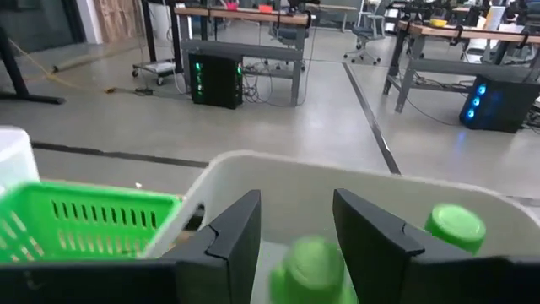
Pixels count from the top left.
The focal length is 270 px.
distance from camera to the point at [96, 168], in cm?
173.5

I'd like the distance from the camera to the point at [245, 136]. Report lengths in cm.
225.7

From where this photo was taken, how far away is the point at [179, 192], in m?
1.594

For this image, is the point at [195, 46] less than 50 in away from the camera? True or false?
False.

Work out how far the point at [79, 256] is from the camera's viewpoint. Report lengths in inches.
8.0

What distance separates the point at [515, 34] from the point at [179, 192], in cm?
324.8

